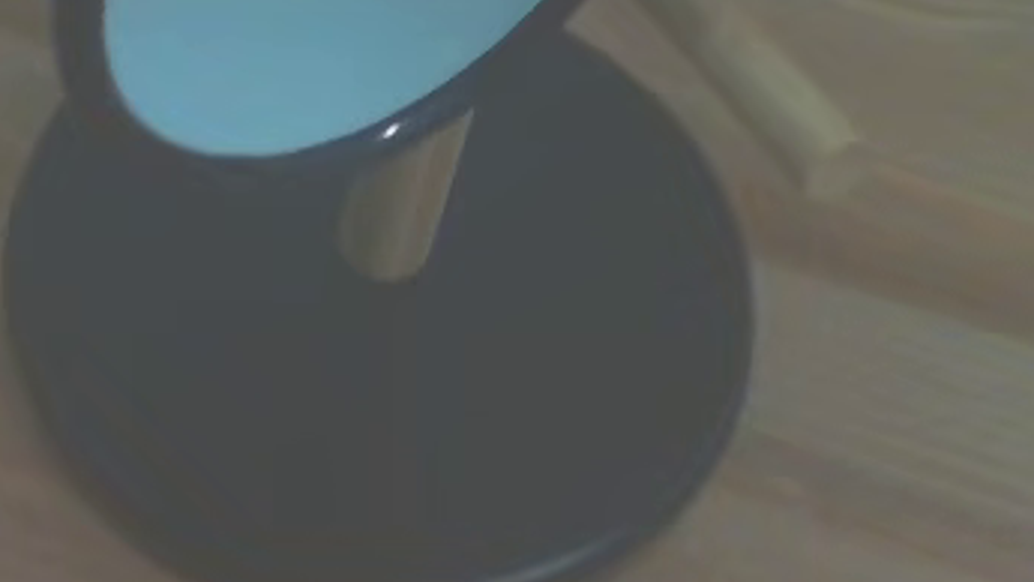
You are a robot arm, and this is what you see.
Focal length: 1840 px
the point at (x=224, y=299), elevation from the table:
1.5 cm
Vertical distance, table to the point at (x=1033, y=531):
0.0 cm
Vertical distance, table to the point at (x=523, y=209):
1.6 cm
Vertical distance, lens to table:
32.5 cm
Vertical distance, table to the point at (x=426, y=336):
1.6 cm
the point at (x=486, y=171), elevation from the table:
1.6 cm
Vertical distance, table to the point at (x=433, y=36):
13.5 cm
